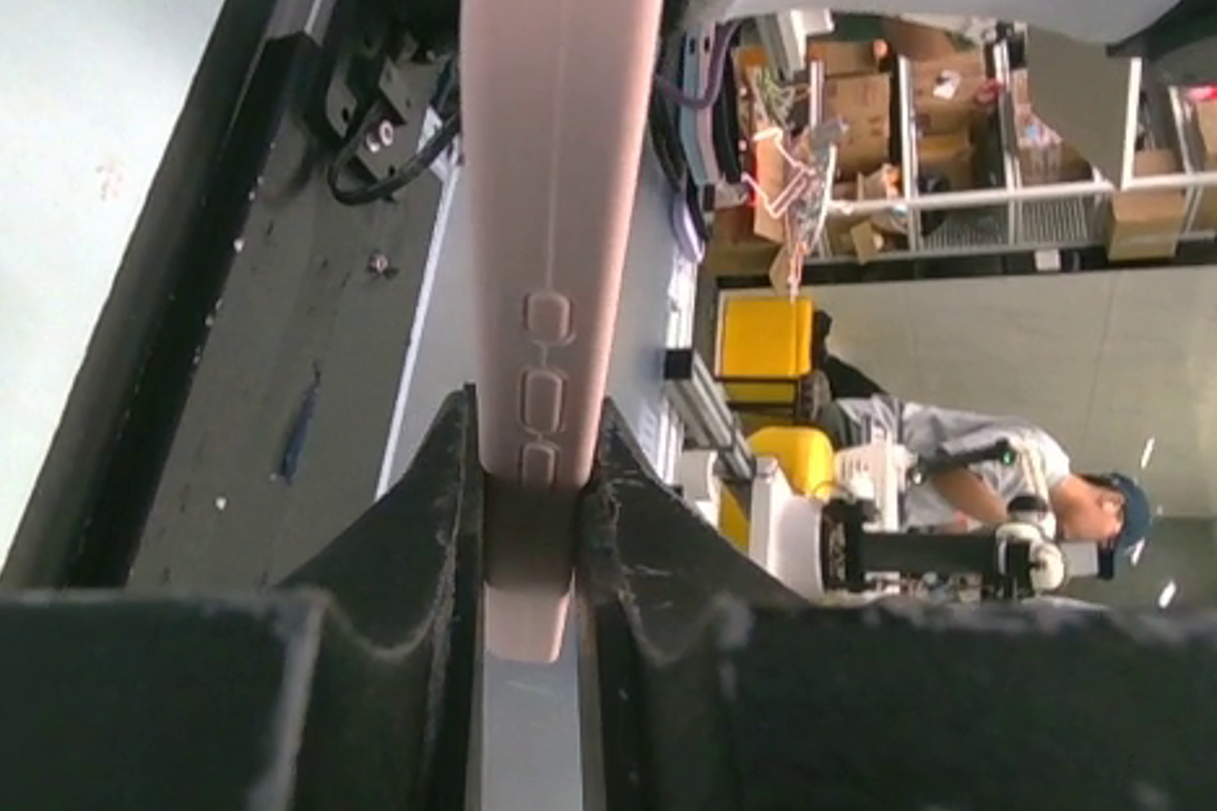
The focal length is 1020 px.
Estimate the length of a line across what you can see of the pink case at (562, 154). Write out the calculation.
Physical size ~ 1.2 cm
Opposite edges: (468, 143), (638, 164)
Size in the image = sqrt((638 - 468)**2 + (164 - 143)**2) = 171 px
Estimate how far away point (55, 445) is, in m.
0.290
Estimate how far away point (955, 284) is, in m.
4.628
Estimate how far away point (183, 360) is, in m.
0.338
